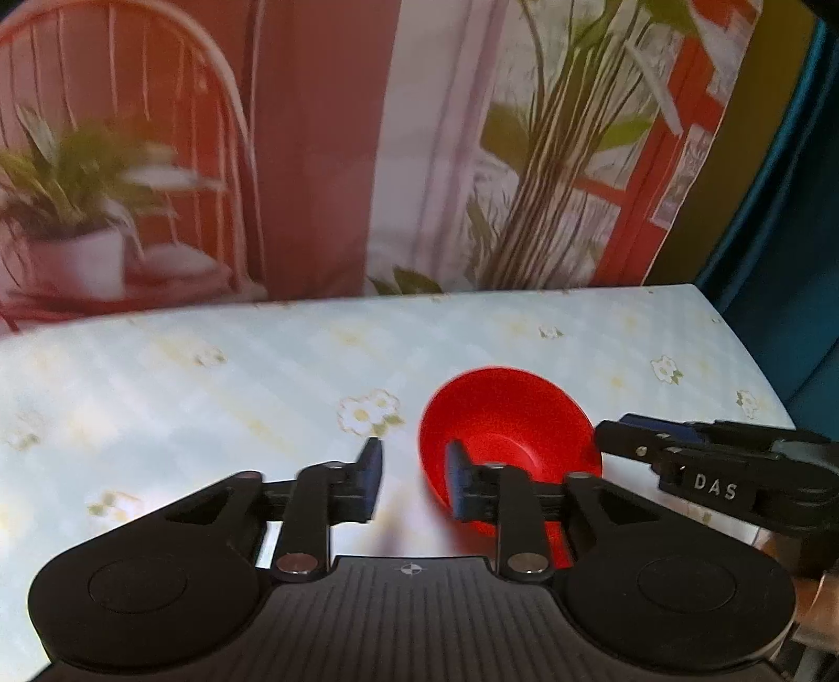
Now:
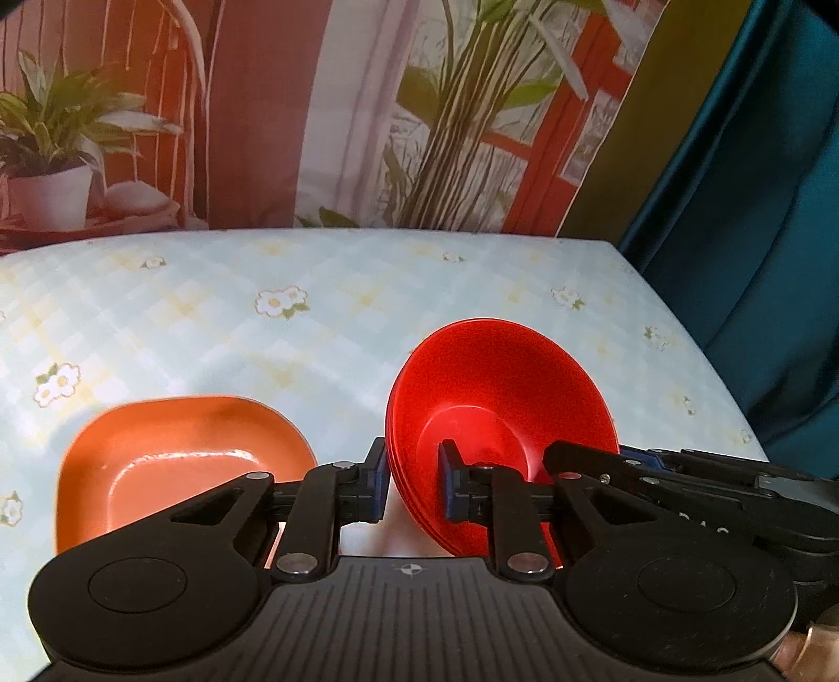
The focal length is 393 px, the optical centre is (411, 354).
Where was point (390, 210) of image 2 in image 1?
[473, 266]
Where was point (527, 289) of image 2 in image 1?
[628, 366]
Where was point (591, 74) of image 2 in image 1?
[685, 107]
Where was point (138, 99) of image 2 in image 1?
[166, 153]
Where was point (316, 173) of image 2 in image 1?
[389, 230]
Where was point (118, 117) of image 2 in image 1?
[145, 174]
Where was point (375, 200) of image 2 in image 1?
[456, 257]
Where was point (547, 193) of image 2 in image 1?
[637, 239]
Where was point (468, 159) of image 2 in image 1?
[559, 207]
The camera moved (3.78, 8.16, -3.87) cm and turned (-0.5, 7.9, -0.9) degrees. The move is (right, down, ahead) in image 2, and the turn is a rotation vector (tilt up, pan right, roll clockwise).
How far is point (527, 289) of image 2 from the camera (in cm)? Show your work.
Match in image 1: (628, 366)
Lens distortion: too large to triangulate
Depth: about 41.1 cm
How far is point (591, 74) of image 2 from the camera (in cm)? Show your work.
Match in image 1: (685, 107)
Lens distortion: too large to triangulate
Depth: about 35.9 cm
